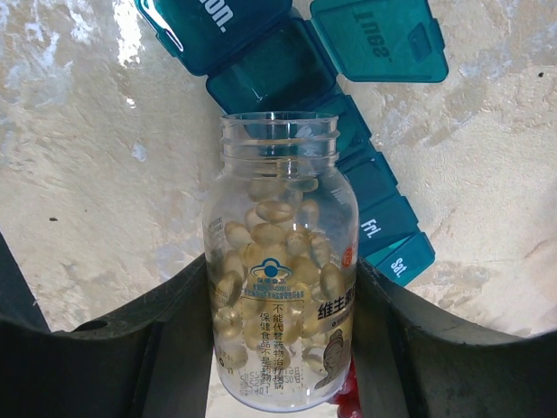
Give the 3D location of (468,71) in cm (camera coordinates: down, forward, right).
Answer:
(-5.7, 14.5, 7.9)

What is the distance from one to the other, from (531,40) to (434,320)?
130 mm

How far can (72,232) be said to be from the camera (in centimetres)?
18.2

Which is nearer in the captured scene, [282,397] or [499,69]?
[282,397]

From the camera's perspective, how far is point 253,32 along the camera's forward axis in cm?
10.6

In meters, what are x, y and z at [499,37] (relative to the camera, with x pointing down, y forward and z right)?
(-0.068, 0.137, 0.087)

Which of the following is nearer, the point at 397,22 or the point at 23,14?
the point at 397,22

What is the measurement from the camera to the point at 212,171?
6.54 inches

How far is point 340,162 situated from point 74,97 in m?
0.11

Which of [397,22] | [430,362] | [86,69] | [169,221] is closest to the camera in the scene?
[430,362]

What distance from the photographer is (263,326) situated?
0.334 ft

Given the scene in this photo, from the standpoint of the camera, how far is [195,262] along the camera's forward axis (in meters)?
0.12

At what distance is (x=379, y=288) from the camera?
0.327 feet

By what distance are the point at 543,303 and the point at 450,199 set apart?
16.6 centimetres

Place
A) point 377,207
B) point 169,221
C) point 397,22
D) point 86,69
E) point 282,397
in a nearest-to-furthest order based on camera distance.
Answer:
point 397,22, point 282,397, point 86,69, point 377,207, point 169,221

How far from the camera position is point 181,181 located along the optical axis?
0.552ft

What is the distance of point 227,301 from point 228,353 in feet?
0.06

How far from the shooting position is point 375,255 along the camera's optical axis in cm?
17.4

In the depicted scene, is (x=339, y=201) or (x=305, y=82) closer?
(x=339, y=201)

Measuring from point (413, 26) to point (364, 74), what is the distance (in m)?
0.03

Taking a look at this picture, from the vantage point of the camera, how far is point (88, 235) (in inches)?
7.26

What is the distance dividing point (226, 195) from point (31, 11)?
93mm

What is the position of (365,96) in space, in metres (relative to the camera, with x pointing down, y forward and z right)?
(-0.047, 0.148, 0.036)
